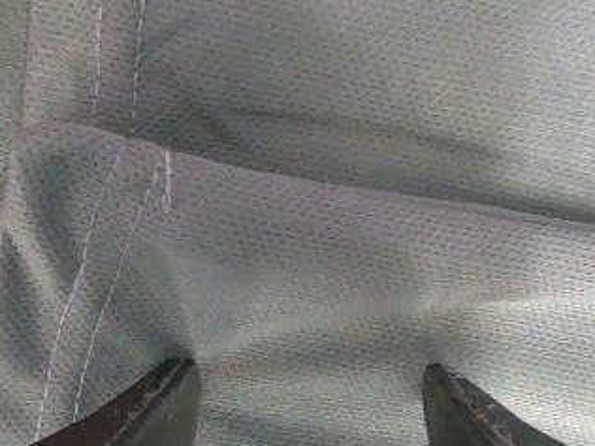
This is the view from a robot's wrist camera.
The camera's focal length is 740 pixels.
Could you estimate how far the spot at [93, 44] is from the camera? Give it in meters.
Maybe 0.125 m.
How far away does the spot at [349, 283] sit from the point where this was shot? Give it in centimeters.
Maybe 13.7 cm.
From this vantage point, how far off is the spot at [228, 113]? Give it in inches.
I'd say 5.1 in.
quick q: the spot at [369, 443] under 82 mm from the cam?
no
